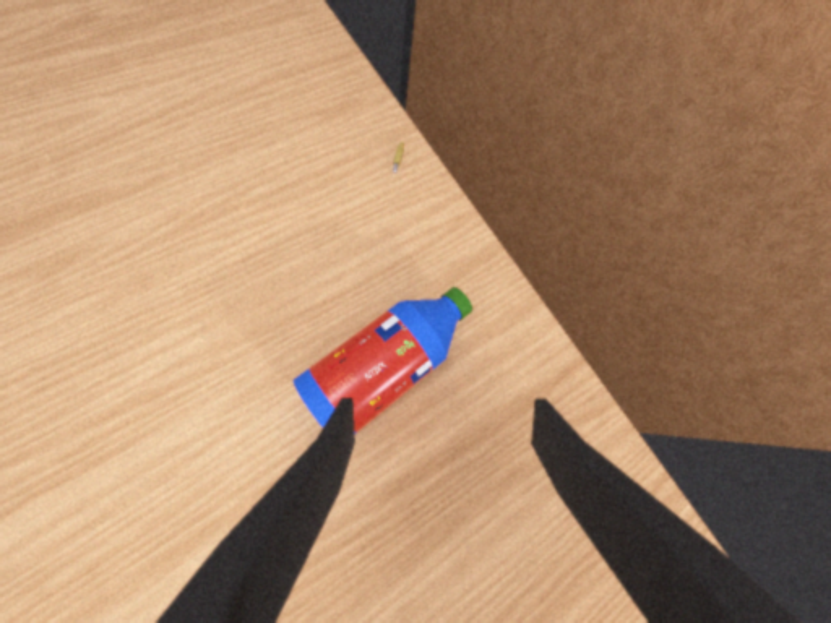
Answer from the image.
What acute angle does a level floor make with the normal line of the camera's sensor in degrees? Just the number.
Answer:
73
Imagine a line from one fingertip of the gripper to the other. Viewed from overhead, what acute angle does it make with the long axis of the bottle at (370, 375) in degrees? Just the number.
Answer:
39
